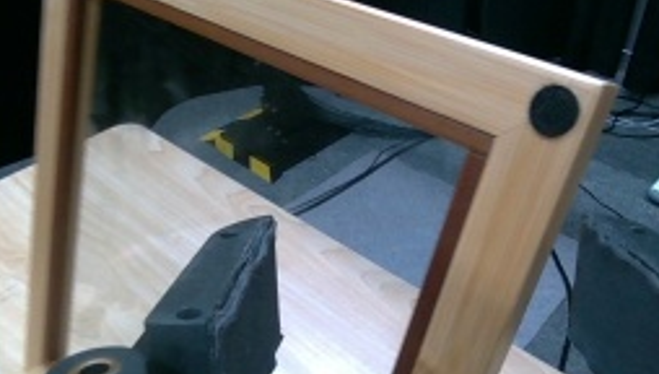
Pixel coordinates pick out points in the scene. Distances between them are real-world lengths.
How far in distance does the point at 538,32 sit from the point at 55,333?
73.36 inches

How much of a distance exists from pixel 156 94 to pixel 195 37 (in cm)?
3.5

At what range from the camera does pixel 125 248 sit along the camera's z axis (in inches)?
9.79

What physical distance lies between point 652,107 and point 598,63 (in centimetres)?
28.0

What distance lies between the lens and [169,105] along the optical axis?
0.696 ft

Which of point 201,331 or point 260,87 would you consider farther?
point 260,87

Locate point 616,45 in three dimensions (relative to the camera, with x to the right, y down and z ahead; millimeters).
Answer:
(1010, -499, 1921)

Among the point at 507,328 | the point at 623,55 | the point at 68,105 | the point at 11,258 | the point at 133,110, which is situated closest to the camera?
the point at 507,328

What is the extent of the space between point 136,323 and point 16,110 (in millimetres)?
1175

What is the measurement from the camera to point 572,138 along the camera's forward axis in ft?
0.370

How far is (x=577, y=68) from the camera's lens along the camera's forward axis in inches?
80.29

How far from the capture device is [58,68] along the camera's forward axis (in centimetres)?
24.7

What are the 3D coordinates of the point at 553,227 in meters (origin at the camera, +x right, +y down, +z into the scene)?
(0.050, 0.009, 0.120)

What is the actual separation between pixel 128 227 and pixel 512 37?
1.661m

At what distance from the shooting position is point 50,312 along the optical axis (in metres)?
0.285

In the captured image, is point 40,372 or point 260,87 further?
point 40,372

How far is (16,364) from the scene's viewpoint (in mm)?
403

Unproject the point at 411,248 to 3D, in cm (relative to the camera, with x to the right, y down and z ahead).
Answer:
(2.2, 1.6, 14.9)

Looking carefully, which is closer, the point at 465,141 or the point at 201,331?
the point at 201,331

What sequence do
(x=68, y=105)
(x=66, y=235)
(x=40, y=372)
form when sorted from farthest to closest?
(x=40, y=372), (x=66, y=235), (x=68, y=105)

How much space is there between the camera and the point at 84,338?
282 mm

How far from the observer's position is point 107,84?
23.7 cm
